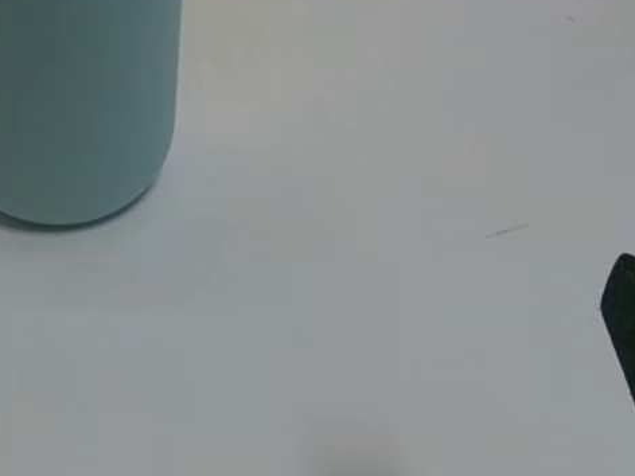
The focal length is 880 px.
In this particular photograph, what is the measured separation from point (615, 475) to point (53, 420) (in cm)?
13.4

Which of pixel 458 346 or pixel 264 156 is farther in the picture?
pixel 264 156

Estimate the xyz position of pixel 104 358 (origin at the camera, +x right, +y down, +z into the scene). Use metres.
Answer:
(-0.054, 0.030, 0.214)

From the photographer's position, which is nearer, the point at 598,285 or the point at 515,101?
the point at 598,285

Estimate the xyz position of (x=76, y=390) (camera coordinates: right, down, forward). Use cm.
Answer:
(-5.9, 3.7, 20.5)

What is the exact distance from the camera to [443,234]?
0.867 ft

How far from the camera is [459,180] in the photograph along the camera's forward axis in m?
0.284

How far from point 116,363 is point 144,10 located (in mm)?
85

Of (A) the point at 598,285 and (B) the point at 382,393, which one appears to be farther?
(A) the point at 598,285

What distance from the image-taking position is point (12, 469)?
18.8 cm

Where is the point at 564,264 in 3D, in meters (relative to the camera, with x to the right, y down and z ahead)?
(0.069, 0.008, 0.263)

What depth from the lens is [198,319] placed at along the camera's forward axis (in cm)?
22.8

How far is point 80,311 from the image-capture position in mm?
224

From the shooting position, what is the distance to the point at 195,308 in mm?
230

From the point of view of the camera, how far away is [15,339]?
0.702 feet

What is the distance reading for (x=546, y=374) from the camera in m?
0.232

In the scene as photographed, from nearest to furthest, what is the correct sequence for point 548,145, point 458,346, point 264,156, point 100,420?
point 100,420 < point 458,346 < point 264,156 < point 548,145

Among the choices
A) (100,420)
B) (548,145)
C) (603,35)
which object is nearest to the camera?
(100,420)

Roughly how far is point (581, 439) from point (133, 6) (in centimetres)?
14.8

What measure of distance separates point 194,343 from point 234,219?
48 millimetres

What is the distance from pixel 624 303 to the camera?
0.399 ft

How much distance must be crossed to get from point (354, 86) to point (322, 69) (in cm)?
1.4

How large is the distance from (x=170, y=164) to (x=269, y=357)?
0.260 feet
